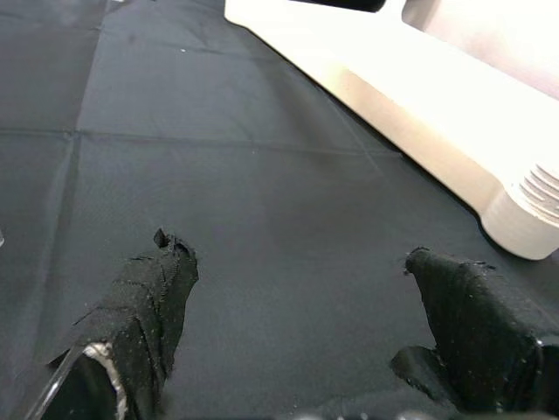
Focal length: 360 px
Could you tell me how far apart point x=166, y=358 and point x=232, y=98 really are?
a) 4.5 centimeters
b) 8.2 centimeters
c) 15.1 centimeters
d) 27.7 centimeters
d
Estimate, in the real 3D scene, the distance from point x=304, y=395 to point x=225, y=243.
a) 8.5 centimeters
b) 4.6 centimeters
a
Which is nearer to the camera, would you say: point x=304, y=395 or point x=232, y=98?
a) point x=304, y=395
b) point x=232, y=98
a
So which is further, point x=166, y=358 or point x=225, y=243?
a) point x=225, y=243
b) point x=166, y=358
a
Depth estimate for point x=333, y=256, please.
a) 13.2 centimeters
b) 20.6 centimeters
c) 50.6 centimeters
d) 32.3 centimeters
b
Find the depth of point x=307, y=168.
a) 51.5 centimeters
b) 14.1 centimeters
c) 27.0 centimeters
c
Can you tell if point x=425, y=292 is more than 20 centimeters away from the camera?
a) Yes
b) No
b
